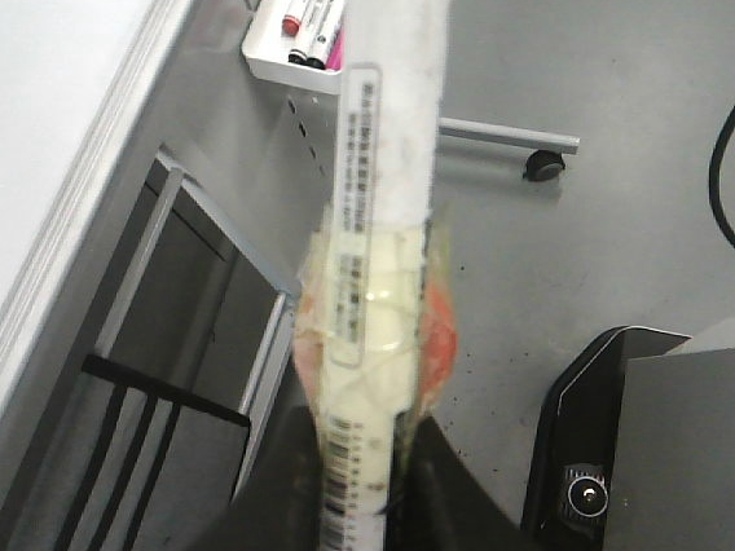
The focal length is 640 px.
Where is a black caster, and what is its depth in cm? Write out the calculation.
Position in the image: (545, 166)
Edges: (526, 166), (564, 166)
Apparent size = 564 - 526 = 38 px
Physical size ≈ 6.6 cm
Depth = focal length * physical size / apparent size = 640 * 6.6 / 38 = 111.2 cm
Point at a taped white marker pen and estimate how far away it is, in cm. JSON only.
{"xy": [298, 49], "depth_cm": 49.3}
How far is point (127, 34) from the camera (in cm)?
32.5
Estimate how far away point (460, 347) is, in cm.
107.7
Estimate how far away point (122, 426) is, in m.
0.425
